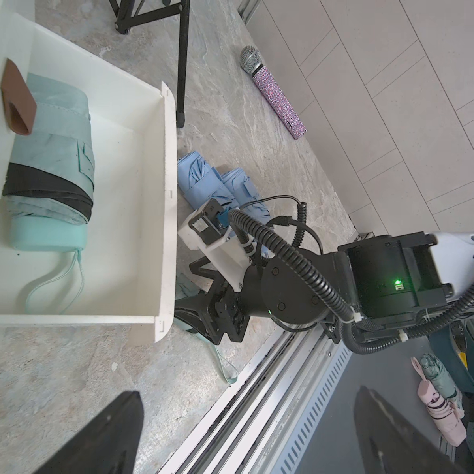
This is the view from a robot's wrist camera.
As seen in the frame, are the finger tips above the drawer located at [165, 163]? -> No.
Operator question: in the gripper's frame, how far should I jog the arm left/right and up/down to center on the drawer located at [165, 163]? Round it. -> Left 9 cm, then up 4 cm.
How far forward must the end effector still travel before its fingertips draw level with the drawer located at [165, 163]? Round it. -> 23 cm.
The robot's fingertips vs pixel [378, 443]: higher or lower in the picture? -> Higher.
